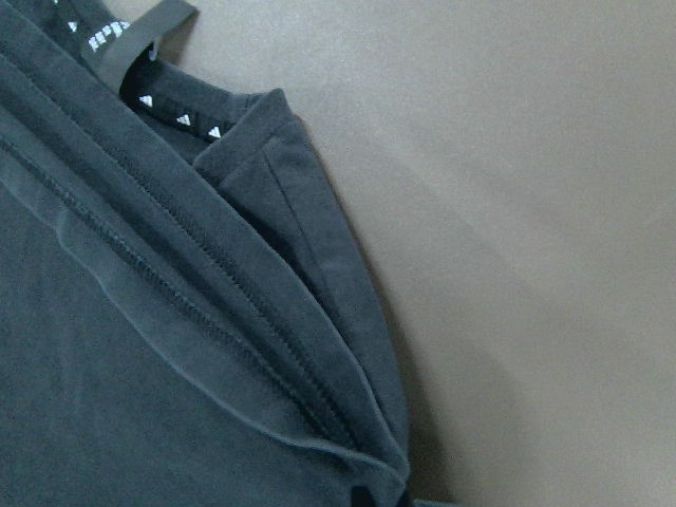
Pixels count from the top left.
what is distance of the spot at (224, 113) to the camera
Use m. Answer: 0.215
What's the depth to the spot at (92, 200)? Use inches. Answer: 8.4
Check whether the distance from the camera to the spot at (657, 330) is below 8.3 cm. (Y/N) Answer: N
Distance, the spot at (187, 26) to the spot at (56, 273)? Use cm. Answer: 13.1
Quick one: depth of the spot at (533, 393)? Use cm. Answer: 18.5
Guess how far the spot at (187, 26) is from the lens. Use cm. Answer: 22.6
